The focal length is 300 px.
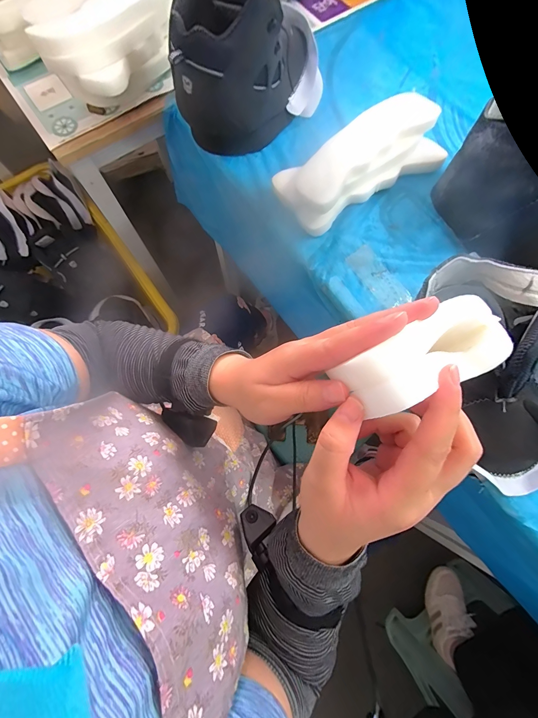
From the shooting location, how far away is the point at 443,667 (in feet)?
2.62

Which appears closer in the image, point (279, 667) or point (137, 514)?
point (137, 514)

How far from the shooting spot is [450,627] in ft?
2.62

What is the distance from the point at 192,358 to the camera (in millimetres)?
282

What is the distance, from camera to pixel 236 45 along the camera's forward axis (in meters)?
0.37

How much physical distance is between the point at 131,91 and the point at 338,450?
0.66 meters

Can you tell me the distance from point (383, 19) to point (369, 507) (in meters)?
0.89

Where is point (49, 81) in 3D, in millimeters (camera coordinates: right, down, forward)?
(-382, -484, 516)

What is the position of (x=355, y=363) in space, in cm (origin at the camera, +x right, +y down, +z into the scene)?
(4.8, 0.2, 16.5)

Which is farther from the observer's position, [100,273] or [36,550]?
[100,273]

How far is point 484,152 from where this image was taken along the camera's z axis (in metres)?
0.38

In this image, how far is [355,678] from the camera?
703 millimetres

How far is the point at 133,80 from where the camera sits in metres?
0.48

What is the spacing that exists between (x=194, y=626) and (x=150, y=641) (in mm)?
35

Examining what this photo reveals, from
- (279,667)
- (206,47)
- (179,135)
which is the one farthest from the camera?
(179,135)

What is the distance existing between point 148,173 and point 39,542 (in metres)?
1.63

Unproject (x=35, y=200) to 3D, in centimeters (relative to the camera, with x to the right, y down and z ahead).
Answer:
(-66.6, -45.1, 84.5)

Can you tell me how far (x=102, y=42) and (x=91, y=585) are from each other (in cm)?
63.2

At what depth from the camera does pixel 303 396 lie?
19.2cm

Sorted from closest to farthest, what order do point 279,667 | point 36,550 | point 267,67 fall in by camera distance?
1. point 36,550
2. point 279,667
3. point 267,67

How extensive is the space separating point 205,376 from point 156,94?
577mm

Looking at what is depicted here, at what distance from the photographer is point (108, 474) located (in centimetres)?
22.5

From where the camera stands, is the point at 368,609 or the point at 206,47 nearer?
the point at 206,47
